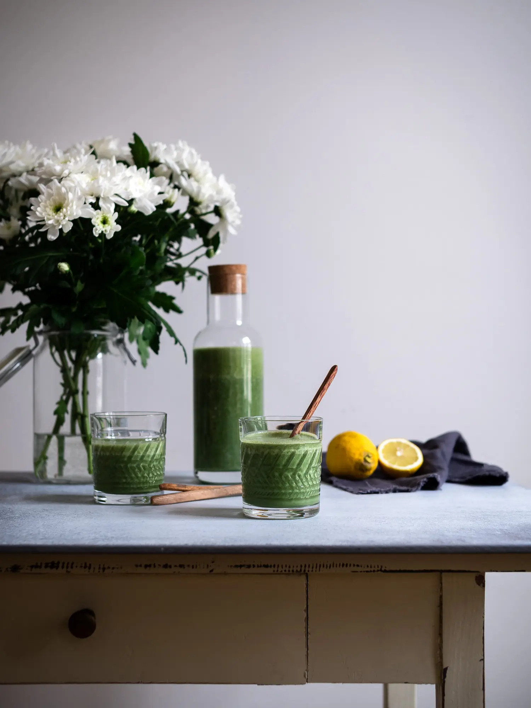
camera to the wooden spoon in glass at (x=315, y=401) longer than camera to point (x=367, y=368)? nope
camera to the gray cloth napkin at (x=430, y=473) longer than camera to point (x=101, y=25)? nope
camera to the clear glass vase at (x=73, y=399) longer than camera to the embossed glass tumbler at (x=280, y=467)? yep
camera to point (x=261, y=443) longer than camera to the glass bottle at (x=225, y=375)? nope
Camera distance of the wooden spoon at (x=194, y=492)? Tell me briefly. The distance from the camera to the wooden spoon at (x=194, y=492) is 41.4in.
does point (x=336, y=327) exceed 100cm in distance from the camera yep
